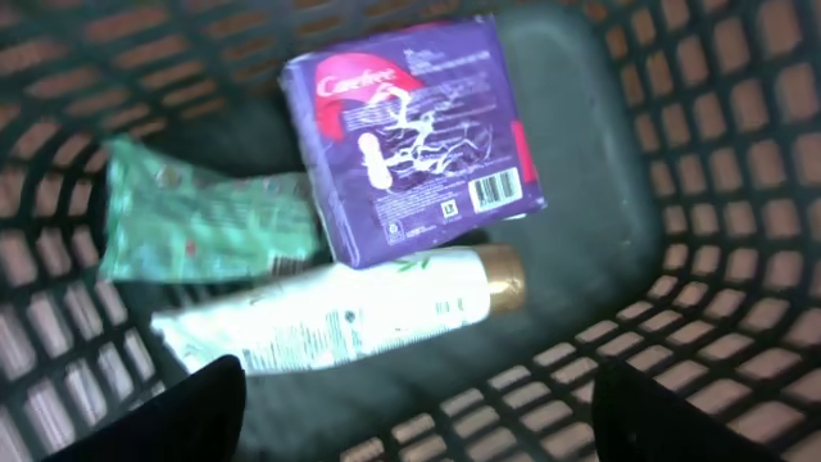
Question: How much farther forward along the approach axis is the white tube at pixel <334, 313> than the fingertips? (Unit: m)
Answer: 0.128 metres

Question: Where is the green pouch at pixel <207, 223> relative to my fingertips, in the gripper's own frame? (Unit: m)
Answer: 0.117 metres left, 0.028 metres down, 0.144 metres forward

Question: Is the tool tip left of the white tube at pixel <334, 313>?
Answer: No

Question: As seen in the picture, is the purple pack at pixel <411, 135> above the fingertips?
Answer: Yes

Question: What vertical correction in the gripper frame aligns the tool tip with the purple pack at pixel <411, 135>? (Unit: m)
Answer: 0.021 metres up

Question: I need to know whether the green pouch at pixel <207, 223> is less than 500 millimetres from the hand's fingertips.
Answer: Yes

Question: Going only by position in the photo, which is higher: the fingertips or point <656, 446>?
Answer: The fingertips

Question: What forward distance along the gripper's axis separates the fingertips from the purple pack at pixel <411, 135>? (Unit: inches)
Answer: 6.0 inches

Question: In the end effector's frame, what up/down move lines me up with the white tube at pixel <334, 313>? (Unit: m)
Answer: 0.078 metres down

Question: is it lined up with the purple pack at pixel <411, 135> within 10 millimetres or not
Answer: No

